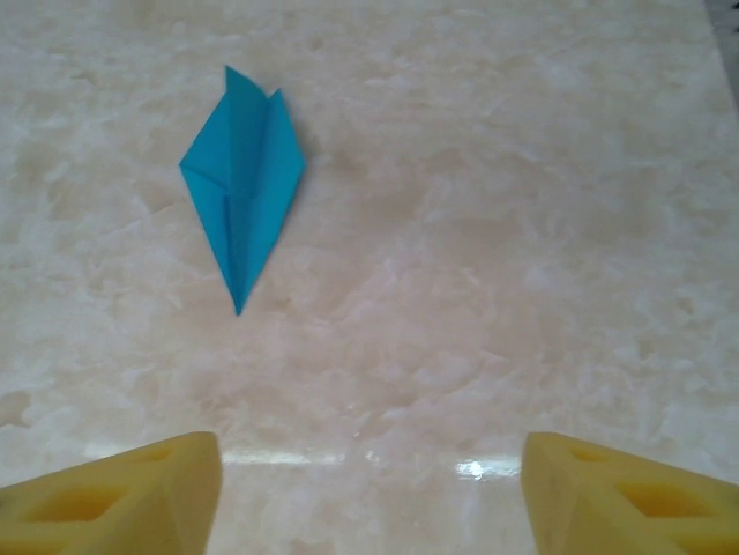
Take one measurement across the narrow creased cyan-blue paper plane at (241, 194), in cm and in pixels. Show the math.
Real size ≈ 9.5 cm
Edge pixels: (180, 165), (286, 216)
Size in pixels = √((286 - 180)² + (216 - 165)²) = 118 px
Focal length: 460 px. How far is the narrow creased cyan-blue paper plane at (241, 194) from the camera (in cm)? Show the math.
Depth = focal length × real size / size in pixels = 460 × 9.5 / 118 = 37.0 cm
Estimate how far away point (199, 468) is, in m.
0.083
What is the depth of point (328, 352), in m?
0.335
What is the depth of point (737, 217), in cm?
36.4
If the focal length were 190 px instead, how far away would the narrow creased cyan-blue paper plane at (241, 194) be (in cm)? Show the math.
Depth = focal length × real size / size in pixels = 190 × 9.5 / 118 = 15.3 cm
